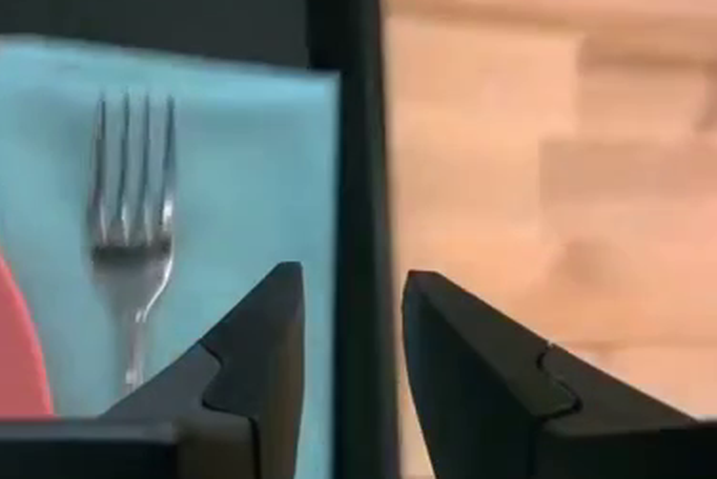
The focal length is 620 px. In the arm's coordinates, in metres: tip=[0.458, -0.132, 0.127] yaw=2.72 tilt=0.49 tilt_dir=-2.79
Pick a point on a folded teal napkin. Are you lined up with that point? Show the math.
Folded teal napkin: at (237, 178)
Spot straight below the gripper: (216, 238)
Error right in the image ≈ 0.007 m
Error up in the image ≈ 0.021 m
Image right, in the arm's axes = (cos(yaw), sin(yaw)) = (cos(2.72), sin(2.72)) = (-0.912, 0.409)
Image up, in the arm's axes = (-sin(yaw), cos(yaw)) = (-0.409, -0.912)
Move = error right × image right + error up × image up = 0.007 × (-0.912, 0.409) + 0.021 × (-0.409, -0.912) = (-0.015, -0.016) m
Target = tip + move = (0.458, -0.132) + (-0.015, -0.016) = (0.443, -0.148) m
Length of the move = √((-0.015)² + (-0.016)²) = 0.022 m
Lined up (within 0.02 m)? 0.022 ≥ 0.02, so no
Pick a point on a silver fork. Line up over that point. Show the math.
Silver fork: at (126, 216)
Spot straight below the gripper: (216, 238)
Error right in the image ≈ -0.030 m
Error up in the image ≈ 0.008 m
Image right, in the arm's axes = (cos(yaw), sin(yaw)) = (cos(2.72), sin(2.72)) = (-0.912, 0.409)
Image up, in the arm's axes = (-sin(yaw), cos(yaw)) = (-0.409, -0.912)
Move = error right × image right + error up × image up = -0.030 × (-0.912, 0.409) + 0.008 × (-0.409, -0.912) = (0.024, -0.020) m
Target = tip + move = (0.458, -0.132) + (0.024, -0.020) = (0.482, -0.152) m
Length of the move = √(0.024² + (-0.020)²) = 0.031 m
Lined up before the move (within 0.02 m)? 0.031 ≥ 0.02, so no
